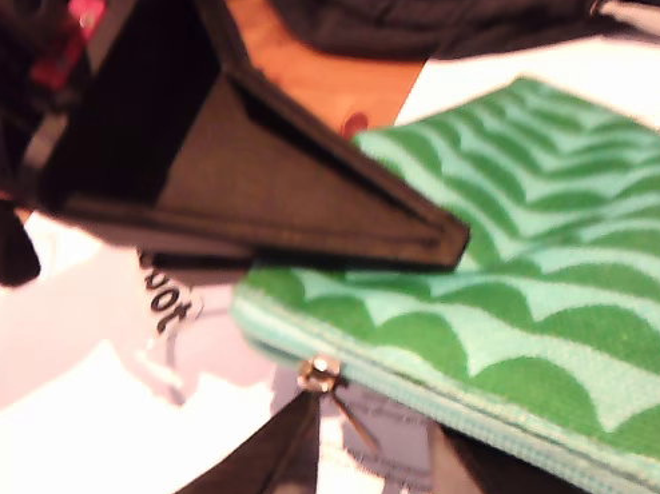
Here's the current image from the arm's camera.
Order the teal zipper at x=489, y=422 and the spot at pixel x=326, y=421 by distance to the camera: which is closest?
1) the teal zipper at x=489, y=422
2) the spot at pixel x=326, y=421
1
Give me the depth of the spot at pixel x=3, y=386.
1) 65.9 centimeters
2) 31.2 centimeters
2
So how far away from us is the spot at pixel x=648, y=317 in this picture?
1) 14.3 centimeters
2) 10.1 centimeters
2
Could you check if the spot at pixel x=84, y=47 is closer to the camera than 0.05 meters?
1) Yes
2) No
2
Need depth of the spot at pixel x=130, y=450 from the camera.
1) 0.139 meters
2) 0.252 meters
2
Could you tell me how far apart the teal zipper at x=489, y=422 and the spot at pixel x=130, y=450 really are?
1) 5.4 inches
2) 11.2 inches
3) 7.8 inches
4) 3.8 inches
3
